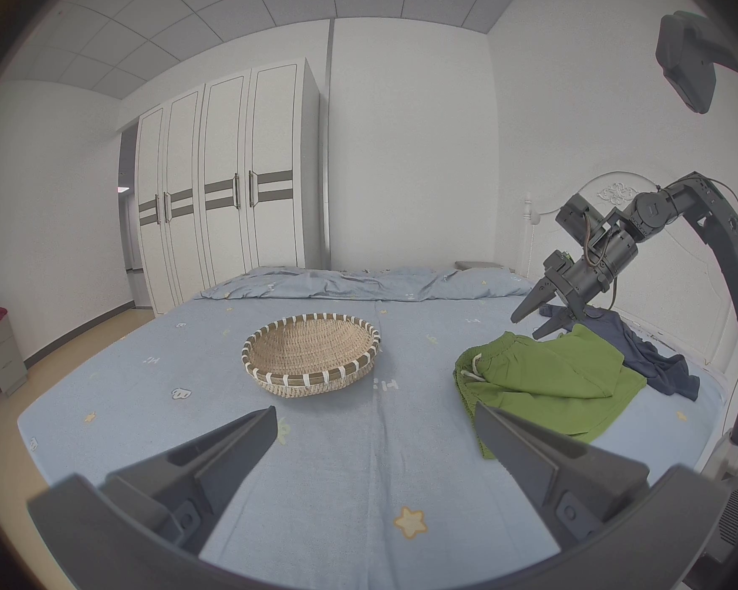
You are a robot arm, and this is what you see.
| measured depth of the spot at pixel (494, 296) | 35.6 inches |
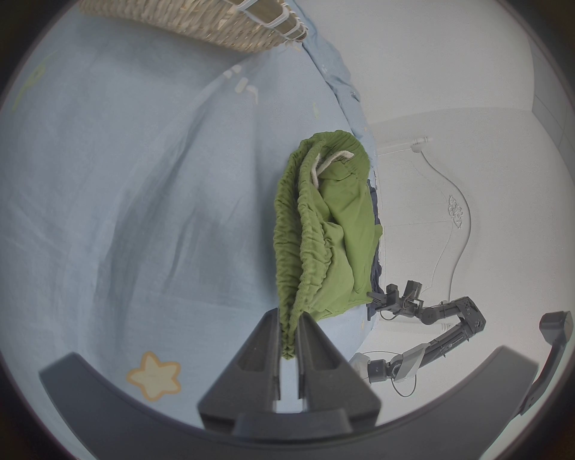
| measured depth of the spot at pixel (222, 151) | 4.4 inches |
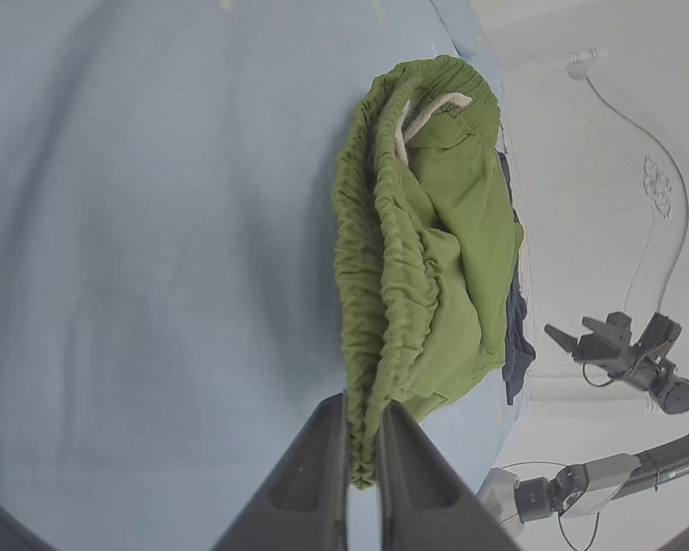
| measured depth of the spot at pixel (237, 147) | 4.2 inches |
